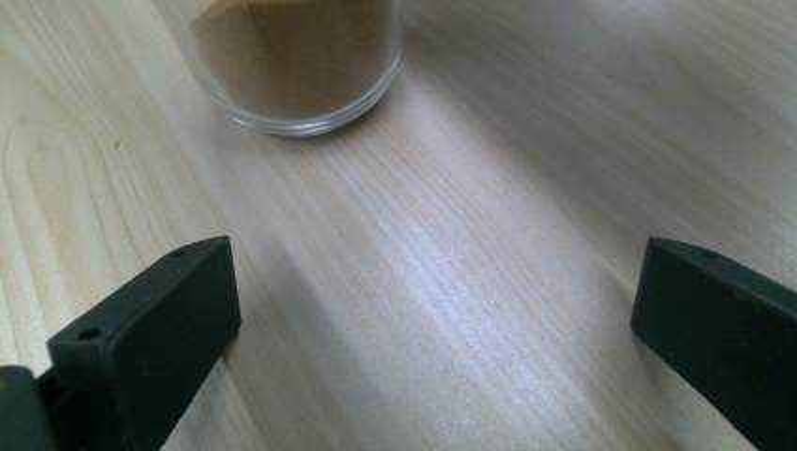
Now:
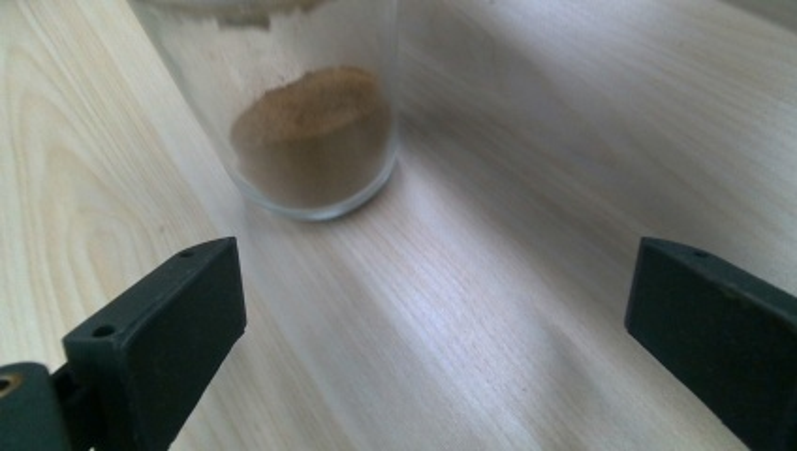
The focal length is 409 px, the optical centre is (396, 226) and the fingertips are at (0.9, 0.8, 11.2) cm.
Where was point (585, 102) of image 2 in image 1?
[621, 21]
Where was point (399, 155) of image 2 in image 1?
[400, 67]
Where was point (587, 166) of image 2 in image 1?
[621, 90]
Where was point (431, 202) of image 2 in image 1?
[437, 123]
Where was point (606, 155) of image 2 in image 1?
[643, 79]
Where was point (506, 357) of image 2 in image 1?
[521, 301]
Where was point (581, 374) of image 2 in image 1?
[610, 323]
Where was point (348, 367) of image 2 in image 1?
[332, 306]
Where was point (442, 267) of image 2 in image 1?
[448, 197]
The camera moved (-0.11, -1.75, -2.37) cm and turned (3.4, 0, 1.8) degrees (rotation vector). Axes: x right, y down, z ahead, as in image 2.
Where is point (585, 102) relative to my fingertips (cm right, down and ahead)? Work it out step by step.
In image 1: (621, 21)
Lens distortion: small
With the camera's turn undone = (621, 21) rotated by (-3.4, 0, -1.8) degrees = (609, 44)
Parallax in y = 44 - 102 = -58 px
Pixels from centre = 44 - 226 = -182 px
Depth = (focal length · move down - pixels from centre · move ahead) / parallax = (409 · (-1.75) - (-182) · (-2.37)) / (-58) = (-715.75 - 431.34) / (-58) = -1147.09 / (-58) = 19.8 cm
Right of the camera = (x - centre x) · depth / focal length = (585 - 396) · 19.8 / 409 = 9.1 cm
Down from the camera = (y - centre y) · depth / focal length = (102 - 226) · 19.8 / 409 = -6.0 cm
Offset = (right, down, depth) - fingertips = (9.1, -6.0, 19.8) - (0.9, 0.8, 11.2) = (8.2, -6.8, 8.6) cm
Between the fingers? no
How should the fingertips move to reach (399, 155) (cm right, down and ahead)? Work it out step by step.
In image 1: (400, 67)
Lens distortion: small
With the camera's turn undone = (400, 67) rotated by (-3.4, 0, -1.8) degrees = (395, 94)
Parallax in y = 94 - 155 = -61 px
Pixels from centre = 94 - 226 = -132 px
Depth = (focal length · move down - pixels from centre · move ahead) / parallax = (409 · (-1.75) - (-132) · (-2.37)) / (-61) = (-715.75 - 312.84) / (-61) = -1028.59 / (-61) = 16.9 cm
Right of the camera = (x - centre x) · depth / focal length = (399 - 396) · 16.9 / 409 = 0.1 cm
Down from the camera = (y - centre y) · depth / focal length = (155 - 226) · 16.9 / 409 = -2.9 cm
Offset = (right, down, depth) - fingertips = (0.1, -2.9, 16.9) - (0.9, 0.8, 11.2) = (-0.8, -3.7, 5.7) cm
Between the fingers? no
